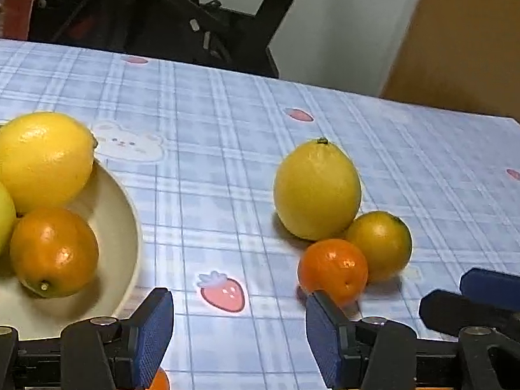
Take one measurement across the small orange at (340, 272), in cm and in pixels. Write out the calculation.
True span ~ 3.9 cm
Edges: (302, 257), (367, 283)
Apparent span = sqrt((367 - 302)**2 + (283 - 257)**2) = 70 px
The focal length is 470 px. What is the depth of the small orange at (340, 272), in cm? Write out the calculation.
Depth = focal length * true span / apparent span = 470 * 3.9 / 70 = 26.2 cm
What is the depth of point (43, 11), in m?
1.166
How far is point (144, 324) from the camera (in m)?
0.117
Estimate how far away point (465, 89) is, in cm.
67.9
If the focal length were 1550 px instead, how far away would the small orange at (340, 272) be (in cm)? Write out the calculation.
Depth = focal length * true span / apparent span = 1550 * 3.9 / 70 = 86.4 cm
